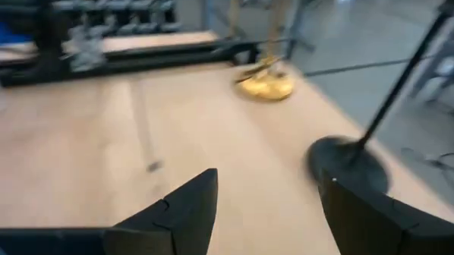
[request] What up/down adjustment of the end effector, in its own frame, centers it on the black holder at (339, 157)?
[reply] Shift 1.0in down.
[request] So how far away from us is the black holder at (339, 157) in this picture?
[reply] Estimated at 7.4in.
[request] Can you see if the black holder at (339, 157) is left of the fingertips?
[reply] No.
